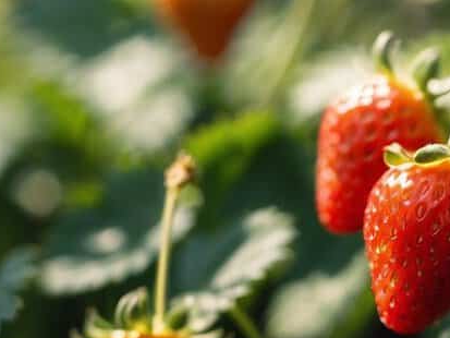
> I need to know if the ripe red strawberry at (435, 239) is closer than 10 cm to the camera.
no
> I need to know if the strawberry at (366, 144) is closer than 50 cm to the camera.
yes
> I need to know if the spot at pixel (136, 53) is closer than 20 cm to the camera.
no
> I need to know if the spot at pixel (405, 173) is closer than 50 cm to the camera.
yes
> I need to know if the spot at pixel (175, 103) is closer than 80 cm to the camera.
yes
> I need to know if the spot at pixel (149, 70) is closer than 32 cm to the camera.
no
